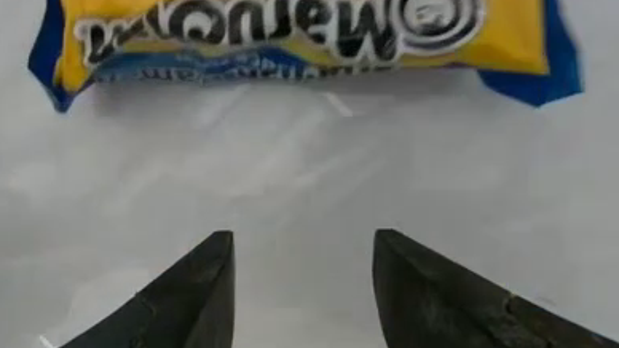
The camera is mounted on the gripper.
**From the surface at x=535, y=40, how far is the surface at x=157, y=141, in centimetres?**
About 10.3 centimetres, straight-line.

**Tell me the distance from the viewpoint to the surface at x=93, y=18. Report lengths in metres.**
0.122 metres or so.

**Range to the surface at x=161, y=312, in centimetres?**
About 6.7 centimetres from the camera.

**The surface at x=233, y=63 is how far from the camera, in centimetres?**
Roughly 13.0 centimetres.

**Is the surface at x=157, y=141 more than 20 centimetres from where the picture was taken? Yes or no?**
No

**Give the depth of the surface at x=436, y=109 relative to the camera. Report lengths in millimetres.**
148 millimetres or so.

